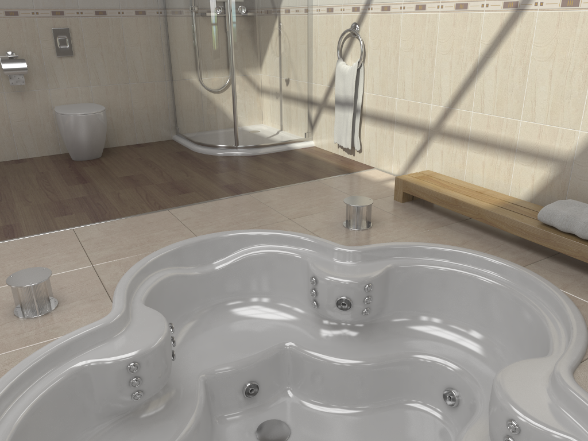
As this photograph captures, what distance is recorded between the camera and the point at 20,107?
12.5ft

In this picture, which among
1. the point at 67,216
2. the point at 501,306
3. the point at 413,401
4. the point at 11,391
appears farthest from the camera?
the point at 67,216

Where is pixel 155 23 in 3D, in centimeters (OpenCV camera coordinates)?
(-111, -159, 411)

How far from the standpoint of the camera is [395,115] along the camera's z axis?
10.8 ft

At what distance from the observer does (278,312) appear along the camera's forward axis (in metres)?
2.52

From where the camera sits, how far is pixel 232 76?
3737 millimetres

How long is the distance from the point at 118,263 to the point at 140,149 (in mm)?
2142

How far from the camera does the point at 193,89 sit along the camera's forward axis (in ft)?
12.9

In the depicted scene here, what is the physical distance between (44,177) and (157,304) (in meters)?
1.80

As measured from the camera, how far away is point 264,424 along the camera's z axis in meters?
2.19

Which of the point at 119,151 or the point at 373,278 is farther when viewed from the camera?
the point at 119,151

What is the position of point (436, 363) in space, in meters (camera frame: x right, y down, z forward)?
(0.62, 0.62, 2.22)

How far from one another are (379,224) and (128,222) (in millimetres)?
1311

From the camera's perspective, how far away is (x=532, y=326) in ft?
6.46

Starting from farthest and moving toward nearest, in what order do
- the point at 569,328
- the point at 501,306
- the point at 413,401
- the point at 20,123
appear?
the point at 20,123 → the point at 413,401 → the point at 501,306 → the point at 569,328

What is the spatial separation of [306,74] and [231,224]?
1.83 m

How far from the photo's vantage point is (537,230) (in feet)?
7.19

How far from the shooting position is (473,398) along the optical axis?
204cm

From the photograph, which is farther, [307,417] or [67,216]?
[67,216]

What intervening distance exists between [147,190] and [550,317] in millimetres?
2329

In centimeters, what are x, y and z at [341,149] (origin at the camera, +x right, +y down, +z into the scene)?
(37, -54, 388)

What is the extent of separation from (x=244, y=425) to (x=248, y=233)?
866 mm

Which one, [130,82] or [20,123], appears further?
[130,82]
